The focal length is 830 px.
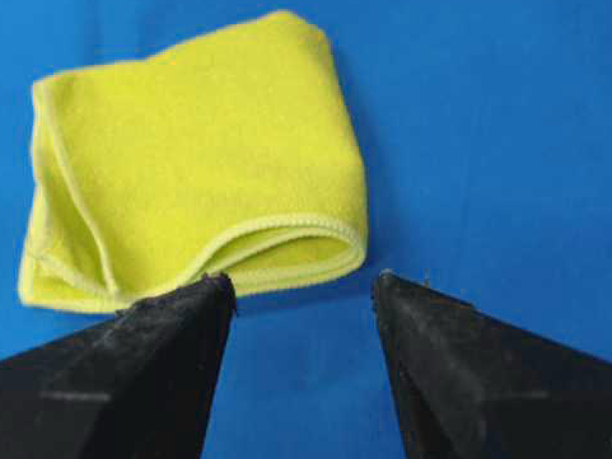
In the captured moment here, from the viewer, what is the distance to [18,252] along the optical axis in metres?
0.383

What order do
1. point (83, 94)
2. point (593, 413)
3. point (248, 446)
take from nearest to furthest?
point (593, 413)
point (248, 446)
point (83, 94)

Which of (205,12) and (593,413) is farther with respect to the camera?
(205,12)

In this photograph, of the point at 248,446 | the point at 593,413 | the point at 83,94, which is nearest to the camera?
the point at 593,413

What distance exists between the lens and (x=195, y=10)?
0.480 m

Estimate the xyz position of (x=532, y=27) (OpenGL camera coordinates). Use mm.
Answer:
(117, 105, -431)

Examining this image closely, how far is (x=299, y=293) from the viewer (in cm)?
34.8

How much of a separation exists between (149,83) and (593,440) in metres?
0.369

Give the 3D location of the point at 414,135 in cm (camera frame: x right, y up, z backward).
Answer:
(5.1, 4.5, -39.4)

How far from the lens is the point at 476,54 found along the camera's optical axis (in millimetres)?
424

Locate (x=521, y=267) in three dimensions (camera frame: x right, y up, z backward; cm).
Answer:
(8.8, -1.6, -33.9)

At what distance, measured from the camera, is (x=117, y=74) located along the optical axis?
0.425 metres

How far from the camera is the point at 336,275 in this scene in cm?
34.7

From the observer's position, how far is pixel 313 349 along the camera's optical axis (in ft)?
1.082

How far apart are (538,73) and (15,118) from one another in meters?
0.271

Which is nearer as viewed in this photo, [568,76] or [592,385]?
[592,385]

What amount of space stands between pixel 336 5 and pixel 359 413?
0.249m

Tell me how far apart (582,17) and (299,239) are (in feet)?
0.666

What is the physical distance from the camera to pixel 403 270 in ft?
1.137

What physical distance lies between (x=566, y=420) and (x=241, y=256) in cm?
26.1

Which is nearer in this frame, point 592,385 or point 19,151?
point 592,385

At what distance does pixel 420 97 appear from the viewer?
41.0cm

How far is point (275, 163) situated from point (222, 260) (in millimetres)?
55
